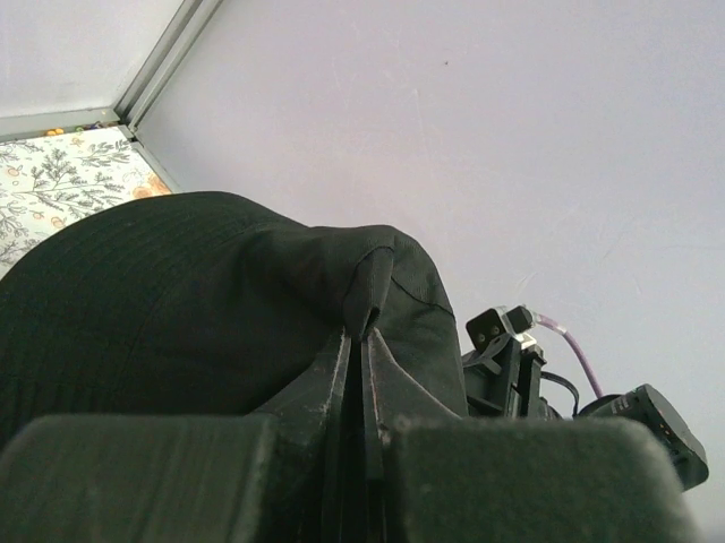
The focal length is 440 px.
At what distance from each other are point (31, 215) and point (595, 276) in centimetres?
63.4

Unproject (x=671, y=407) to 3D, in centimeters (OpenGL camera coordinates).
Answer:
(24.2, -10.3, -34.3)

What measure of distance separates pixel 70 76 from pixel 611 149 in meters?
0.626

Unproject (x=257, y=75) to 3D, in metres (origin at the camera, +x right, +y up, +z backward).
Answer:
(-0.138, 0.262, -0.566)

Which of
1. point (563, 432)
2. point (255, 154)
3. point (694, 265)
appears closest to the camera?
point (563, 432)

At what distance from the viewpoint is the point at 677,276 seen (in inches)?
19.52

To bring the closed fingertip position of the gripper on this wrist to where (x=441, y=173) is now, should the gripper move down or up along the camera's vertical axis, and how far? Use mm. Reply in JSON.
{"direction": "up", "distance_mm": 147}

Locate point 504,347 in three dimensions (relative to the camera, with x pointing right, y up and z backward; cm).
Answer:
(11.7, -5.9, -36.8)

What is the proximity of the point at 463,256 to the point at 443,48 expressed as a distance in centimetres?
24.8

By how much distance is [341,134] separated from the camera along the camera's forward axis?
562mm

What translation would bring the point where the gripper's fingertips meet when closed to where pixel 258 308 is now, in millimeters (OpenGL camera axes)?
(-36, 7, -17)

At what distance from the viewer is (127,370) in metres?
0.156

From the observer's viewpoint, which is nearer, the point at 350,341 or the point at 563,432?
the point at 563,432

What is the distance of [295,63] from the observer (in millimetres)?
544

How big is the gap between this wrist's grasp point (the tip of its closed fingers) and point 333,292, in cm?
1.5

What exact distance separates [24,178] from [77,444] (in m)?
0.565

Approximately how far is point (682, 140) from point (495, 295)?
26.3 cm

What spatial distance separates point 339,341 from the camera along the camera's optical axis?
0.124 metres

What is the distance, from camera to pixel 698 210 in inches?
18.15

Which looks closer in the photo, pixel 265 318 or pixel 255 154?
pixel 265 318

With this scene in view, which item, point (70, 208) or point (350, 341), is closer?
point (350, 341)

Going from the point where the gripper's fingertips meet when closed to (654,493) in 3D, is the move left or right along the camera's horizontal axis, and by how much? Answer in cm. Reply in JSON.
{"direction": "right", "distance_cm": 2.4}

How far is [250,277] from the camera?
6.83 inches

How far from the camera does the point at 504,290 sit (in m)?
0.577

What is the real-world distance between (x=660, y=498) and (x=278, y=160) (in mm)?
620

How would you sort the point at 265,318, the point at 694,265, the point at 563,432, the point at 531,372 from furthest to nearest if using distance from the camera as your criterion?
the point at 694,265
the point at 531,372
the point at 265,318
the point at 563,432

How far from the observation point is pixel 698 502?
2.023 ft
